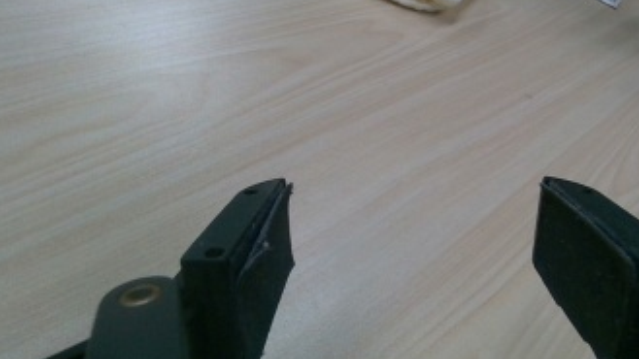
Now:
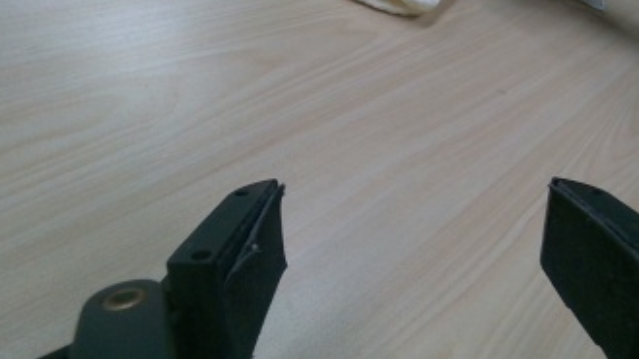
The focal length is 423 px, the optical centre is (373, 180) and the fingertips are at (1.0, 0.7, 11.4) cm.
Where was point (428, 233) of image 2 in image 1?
[454, 237]
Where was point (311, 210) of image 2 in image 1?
[337, 210]
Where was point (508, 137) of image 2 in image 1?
[535, 142]
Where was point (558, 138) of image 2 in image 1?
[585, 145]
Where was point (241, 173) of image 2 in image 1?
[269, 171]
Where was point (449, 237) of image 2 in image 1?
[475, 242]
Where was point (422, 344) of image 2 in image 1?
[448, 349]
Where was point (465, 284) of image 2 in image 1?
[491, 290]
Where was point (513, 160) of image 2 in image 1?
[539, 165]
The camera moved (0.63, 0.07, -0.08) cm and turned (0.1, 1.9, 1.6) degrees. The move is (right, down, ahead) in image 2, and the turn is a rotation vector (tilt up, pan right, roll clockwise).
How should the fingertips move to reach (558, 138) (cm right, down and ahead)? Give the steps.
Match in image 1: (585, 145)
Lens distortion: small
With the camera's turn undone = (585, 145) rotated by (-0.1, -1.9, -1.6) degrees = (567, 141)
Disparity in x = 567 - 558 = 9 px, too small to triangulate
Estimated depth: about 26.7 cm
Right of the camera = (x - centre x) * depth / focal length = (558 - 373) * 26.7 / 423 = 11.7 cm
Down from the camera = (y - centre y) * depth / focal length = (138 - 180) * 26.7 / 423 = -2.7 cm
From the fingertips = (right, down, depth) - fingertips = (11.7, -2.7, 26.7) - (1.0, 0.7, 11.4) = (10.7, -3.4, 15.3) cm
Between the fingers? no
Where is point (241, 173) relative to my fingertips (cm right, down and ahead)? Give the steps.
Match in image 1: (269, 171)
Lens distortion: small
With the camera's turn undone = (269, 171) rotated by (-0.1, -1.9, -1.6) degrees = (254, 175)
Disparity in x = 254 - 241 = 13 px
Pixels from centre = 254 - 373 = -119 px
Depth = (focal length * move right - pixels from centre * move ahead) / disparity = (423 * 0.63 - (-119) * (-0.08)) / 13 = (266.49 - 9.52) / 13 = 256.97 / 13 = 19.8 cm
Right of the camera = (x - centre x) * depth / focal length = (241 - 373) * 19.8 / 423 = -6.2 cm
Down from the camera = (y - centre y) * depth / focal length = (173 - 180) * 19.8 / 423 = -0.3 cm
From the fingertips = (right, down, depth) - fingertips = (-6.2, -0.3, 19.8) - (1.0, 0.7, 11.4) = (-7.2, -1.0, 8.4) cm
Between the fingers? no
